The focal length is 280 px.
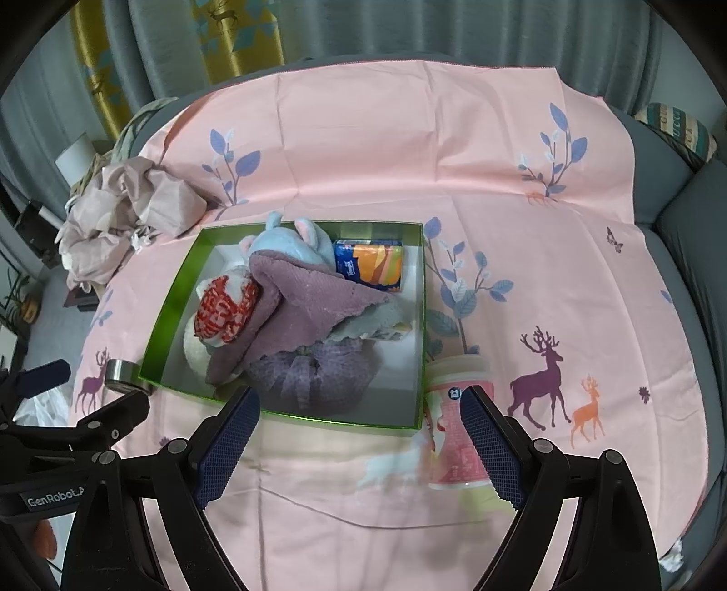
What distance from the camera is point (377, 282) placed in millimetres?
299

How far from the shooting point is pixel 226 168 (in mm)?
410

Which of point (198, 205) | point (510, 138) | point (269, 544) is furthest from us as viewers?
point (198, 205)

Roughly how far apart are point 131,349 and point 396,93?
1.808 ft

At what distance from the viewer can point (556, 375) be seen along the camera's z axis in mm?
246

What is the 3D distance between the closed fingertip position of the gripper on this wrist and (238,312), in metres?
0.13

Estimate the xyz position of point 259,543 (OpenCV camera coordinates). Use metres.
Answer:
(-0.097, 0.222, 0.187)

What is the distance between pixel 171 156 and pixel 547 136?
0.67 metres

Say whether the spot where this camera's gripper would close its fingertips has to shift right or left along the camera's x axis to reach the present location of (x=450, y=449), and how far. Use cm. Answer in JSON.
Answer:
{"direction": "right", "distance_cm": 6.8}

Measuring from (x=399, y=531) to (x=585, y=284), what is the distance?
38.1 cm

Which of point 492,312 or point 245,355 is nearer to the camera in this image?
point 245,355

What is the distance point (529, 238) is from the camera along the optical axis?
34.6 centimetres

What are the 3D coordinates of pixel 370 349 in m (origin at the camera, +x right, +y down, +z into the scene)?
(0.010, 0.039, 0.282)

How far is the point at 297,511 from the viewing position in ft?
0.68

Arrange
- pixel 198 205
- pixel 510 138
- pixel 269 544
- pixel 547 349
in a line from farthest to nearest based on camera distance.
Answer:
pixel 198 205, pixel 510 138, pixel 547 349, pixel 269 544

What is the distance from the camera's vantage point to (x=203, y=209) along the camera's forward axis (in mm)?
424

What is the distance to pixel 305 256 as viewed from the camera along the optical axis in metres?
0.24

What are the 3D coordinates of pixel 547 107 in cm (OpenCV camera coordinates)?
(31.8, -34.5, 30.0)

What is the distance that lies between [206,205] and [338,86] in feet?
1.01

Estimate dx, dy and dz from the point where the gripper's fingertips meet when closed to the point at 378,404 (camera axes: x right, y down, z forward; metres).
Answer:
(0.016, 0.051, 0.125)

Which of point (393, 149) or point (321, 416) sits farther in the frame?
point (393, 149)

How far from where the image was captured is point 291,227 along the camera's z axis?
275 millimetres

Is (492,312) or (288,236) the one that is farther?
(492,312)

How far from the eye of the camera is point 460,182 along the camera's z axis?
430mm

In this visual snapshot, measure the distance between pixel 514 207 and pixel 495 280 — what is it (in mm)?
165

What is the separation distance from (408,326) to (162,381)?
27.6 centimetres

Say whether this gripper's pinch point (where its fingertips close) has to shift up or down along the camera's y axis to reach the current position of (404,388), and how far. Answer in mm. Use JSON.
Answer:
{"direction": "down", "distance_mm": 38}
